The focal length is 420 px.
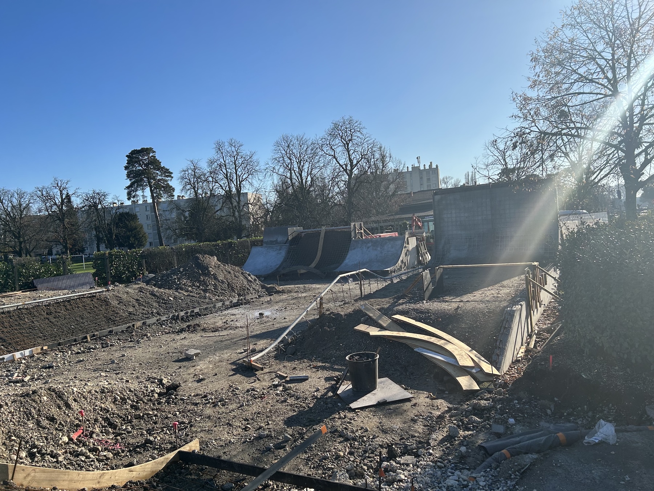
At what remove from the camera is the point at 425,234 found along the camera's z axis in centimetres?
2752

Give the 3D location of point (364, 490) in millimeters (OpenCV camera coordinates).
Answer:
(300, 1957, 3338)

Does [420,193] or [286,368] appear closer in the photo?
[286,368]

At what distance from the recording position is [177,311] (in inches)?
529

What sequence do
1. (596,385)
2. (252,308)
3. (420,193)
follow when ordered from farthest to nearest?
(420,193)
(252,308)
(596,385)

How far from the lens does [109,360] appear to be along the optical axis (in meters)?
8.77

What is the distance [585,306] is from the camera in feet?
18.1

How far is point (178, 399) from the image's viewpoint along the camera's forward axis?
6.14 metres

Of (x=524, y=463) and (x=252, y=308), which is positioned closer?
(x=524, y=463)

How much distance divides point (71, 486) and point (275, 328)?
22.5 feet

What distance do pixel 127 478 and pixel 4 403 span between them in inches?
79.9

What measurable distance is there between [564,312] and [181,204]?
67.8 metres

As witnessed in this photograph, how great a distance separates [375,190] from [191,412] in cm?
3799

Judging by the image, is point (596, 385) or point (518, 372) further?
point (518, 372)

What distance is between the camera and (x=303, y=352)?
8.05 metres

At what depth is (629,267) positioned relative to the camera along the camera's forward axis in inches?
198

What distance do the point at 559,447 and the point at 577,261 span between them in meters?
3.03

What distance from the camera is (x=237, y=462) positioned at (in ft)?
13.5

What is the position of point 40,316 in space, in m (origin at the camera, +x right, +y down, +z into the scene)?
(-7.48, 1.86, 10.90)

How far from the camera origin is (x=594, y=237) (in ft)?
19.9

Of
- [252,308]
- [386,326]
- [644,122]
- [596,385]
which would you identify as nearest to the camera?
[596,385]

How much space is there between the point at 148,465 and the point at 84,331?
27.3 ft

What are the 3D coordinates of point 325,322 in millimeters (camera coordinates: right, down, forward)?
(-33, 1574, 8562)
